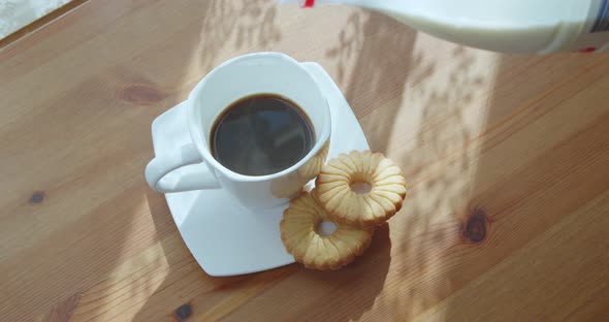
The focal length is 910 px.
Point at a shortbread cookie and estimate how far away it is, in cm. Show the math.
Pixel: (360, 201)
Edge pixels: (316, 186), (405, 190)
Size in the image = √((405 − 316)² + (190 − 186)²) = 89 px
Actual size ≈ 5.7 cm
Distance = focal length × actual size / size in the image = 910 × 5.7 / 89 = 58.3 cm
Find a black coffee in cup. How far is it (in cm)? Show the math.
Pixel: (261, 135)
Edge pixels: (210, 142), (312, 127)
Size in the image = √((312 − 210)² + (142 − 127)²) = 103 px
Actual size ≈ 6.9 cm
Distance = focal length × actual size / size in the image = 910 × 6.9 / 103 = 61.0 cm
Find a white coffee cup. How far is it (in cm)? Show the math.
Pixel: (216, 102)
Edge pixels: (160, 191), (313, 77)
Size in the image = √((313 − 160)² + (191 − 77)²) = 191 px
Actual size ≈ 12.2 cm
Distance = focal length × actual size / size in the image = 910 × 12.2 / 191 = 58.1 cm
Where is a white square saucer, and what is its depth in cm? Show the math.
Pixel: (224, 216)
Edge pixels: (189, 249), (344, 98)
Size in the image = √((344 − 189)² + (249 − 98)²) = 216 px
Actual size ≈ 14.6 cm
Distance = focal length × actual size / size in the image = 910 × 14.6 / 216 = 61.5 cm
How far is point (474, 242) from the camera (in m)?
0.614
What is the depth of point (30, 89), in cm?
66.2
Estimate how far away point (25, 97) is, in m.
0.661
